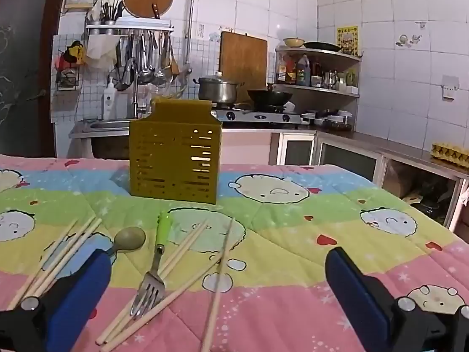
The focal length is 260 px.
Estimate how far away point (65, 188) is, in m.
0.43
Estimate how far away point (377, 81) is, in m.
1.73
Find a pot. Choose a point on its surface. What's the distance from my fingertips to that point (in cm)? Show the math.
Where the fingertips would meet: pixel (219, 244), depth ~ 12.9 cm
Pot: pixel (214, 89), depth ~ 151.5 cm
Ahead = object depth - fingertip depth = 151.5 - 12.9 = 138.6 cm
Right of the fingertips ~ -1.4 cm
Down from the fingertips ~ -54.0 cm
Distance = sqrt(ahead**2 + right**2 + down**2) = sqrt(138.6**2 + (-1.4)**2 + (-54.0)**2) = 148.8 cm
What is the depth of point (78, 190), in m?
0.42
